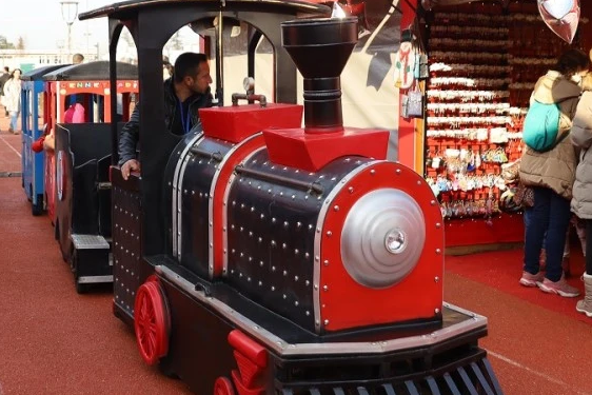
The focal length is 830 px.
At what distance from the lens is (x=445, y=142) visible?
7532mm

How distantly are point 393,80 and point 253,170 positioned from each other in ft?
13.8

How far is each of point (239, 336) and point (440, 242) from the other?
35.5 inches

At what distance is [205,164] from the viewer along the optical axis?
13.4 feet

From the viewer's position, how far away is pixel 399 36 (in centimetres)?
768

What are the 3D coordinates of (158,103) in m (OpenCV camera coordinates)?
(-0.75, -0.51, 4.47)

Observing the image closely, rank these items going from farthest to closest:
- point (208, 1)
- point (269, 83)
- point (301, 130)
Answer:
point (269, 83) > point (208, 1) > point (301, 130)

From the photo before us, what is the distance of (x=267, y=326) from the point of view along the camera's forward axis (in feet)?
11.0

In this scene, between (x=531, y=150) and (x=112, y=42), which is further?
(x=531, y=150)

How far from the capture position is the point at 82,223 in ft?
20.9

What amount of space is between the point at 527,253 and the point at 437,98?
1.58m

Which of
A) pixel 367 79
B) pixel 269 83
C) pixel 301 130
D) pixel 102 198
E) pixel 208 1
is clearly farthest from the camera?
pixel 269 83

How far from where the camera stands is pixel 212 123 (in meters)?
4.19

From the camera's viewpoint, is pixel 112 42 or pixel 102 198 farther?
pixel 102 198

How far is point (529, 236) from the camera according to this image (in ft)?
21.8

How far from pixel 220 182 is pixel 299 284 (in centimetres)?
78

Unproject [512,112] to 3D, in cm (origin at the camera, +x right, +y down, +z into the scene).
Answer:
(197, -79, 785)

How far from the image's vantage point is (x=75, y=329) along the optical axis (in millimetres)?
5262

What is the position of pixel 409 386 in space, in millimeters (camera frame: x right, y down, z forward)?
(416, 700, 3258)

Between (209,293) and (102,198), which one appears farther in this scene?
(102,198)

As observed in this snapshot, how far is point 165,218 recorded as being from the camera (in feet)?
14.9

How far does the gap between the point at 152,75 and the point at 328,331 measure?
188cm

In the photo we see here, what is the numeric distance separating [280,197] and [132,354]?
6.06 ft
